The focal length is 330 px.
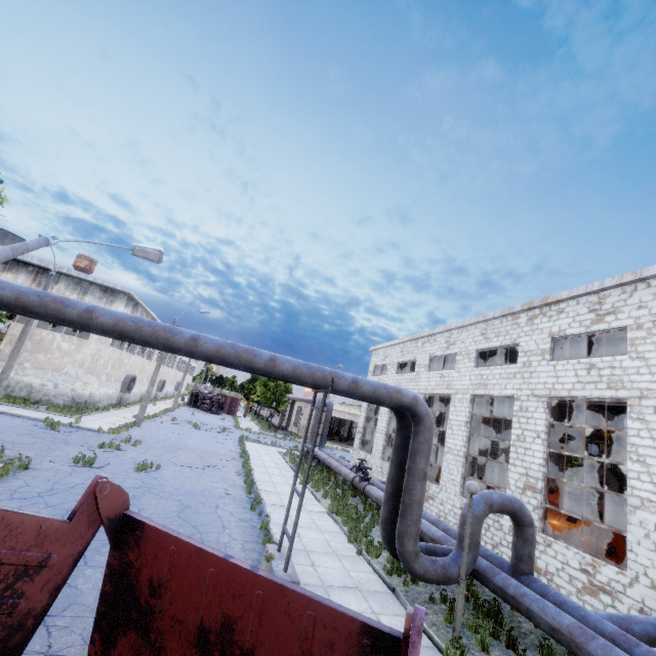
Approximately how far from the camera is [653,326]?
1071cm

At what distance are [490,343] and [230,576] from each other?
57.2 ft

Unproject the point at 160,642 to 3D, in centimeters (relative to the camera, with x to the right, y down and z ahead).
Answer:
(-156, 292, 304)

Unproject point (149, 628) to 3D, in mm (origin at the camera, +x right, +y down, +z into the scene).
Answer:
(-1692, 2847, 3104)

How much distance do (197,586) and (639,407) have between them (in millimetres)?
13380

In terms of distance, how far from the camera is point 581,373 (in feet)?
40.9

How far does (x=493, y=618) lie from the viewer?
8.64 metres

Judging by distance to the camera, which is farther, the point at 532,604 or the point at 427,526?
the point at 427,526

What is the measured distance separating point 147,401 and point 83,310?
2140cm

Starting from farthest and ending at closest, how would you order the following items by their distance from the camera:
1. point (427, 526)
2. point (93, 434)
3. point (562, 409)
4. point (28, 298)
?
point (562, 409)
point (93, 434)
point (427, 526)
point (28, 298)

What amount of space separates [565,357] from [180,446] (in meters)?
25.6

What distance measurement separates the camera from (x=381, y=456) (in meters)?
25.1

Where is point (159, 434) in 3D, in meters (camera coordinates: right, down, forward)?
(-12.44, 7.83, 24.20)

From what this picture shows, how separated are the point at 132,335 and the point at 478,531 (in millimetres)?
10022

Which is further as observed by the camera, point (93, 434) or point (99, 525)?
point (93, 434)

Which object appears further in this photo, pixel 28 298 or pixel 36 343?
pixel 36 343

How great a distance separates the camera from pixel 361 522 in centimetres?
1444

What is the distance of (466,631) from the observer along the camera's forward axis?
7.97 m

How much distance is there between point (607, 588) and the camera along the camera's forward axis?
9.91 metres

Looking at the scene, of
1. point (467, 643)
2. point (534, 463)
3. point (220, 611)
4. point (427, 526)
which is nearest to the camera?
point (220, 611)

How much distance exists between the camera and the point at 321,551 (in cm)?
1054

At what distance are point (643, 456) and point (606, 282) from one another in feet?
20.2

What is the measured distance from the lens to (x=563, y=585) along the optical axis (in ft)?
36.2
